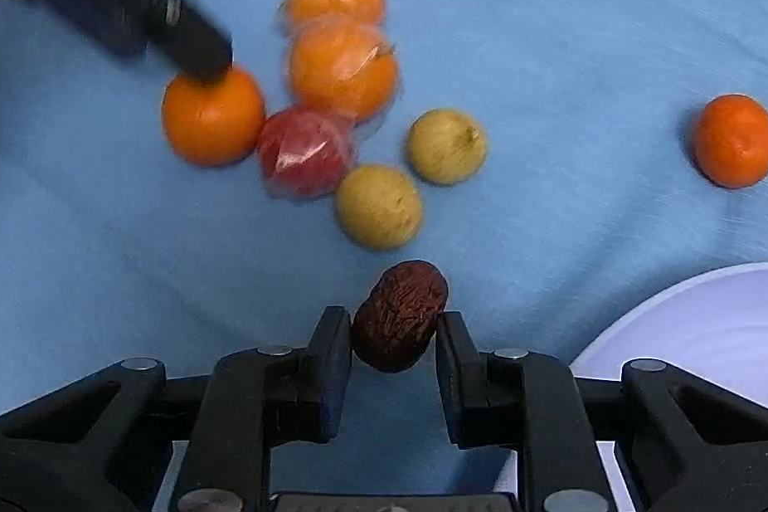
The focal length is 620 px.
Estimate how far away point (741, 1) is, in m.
0.278
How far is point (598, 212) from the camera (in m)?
0.213
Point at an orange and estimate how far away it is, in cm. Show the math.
Position in the image: (213, 123)
Edge pixels: (162, 126), (265, 109)
Size in pixels = sqrt((265 - 162)^2 + (126 - 109)^2) = 104 px
True size: about 3.7 cm
Distance = focal length * true size / size in pixels = 620 * 3.7 / 104 = 22.1 cm
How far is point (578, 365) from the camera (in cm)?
15.7
